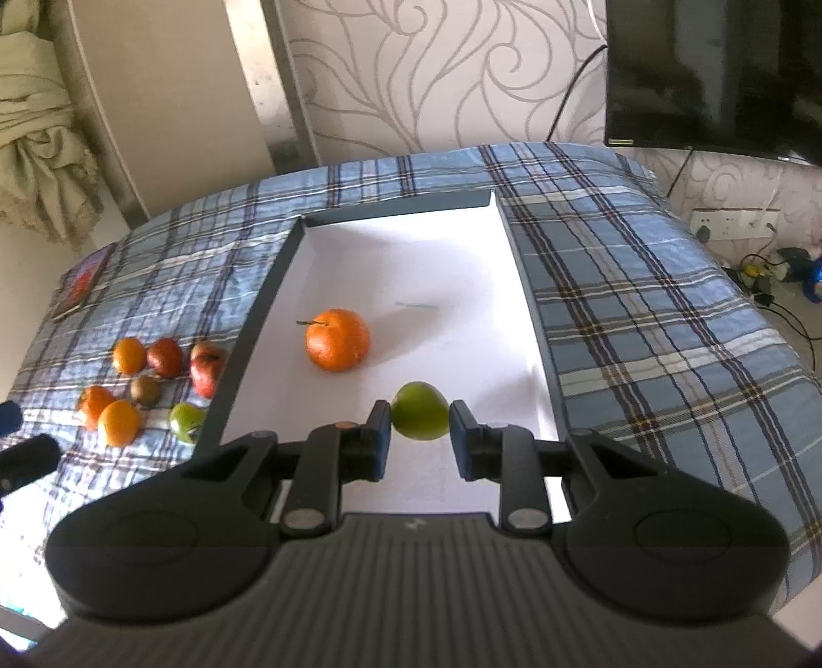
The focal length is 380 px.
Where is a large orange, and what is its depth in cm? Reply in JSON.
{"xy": [338, 337], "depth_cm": 21.8}
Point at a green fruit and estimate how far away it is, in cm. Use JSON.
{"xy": [417, 407], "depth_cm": 14.4}
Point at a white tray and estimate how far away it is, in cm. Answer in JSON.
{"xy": [435, 283], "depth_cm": 28.0}
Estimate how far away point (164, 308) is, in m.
0.33
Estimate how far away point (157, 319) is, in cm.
31.6
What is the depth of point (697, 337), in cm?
20.9
